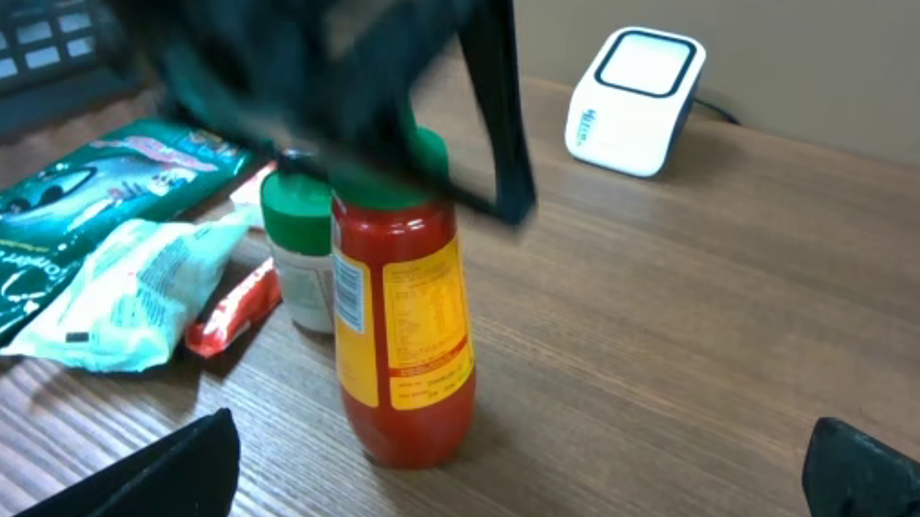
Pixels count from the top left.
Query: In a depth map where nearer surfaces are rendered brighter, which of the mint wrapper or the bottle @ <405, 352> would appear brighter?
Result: The bottle
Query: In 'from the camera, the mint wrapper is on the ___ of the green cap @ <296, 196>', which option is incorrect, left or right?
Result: Right
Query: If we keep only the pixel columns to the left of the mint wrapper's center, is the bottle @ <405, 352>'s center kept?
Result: No
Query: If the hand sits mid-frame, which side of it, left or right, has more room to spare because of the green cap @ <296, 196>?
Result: Right
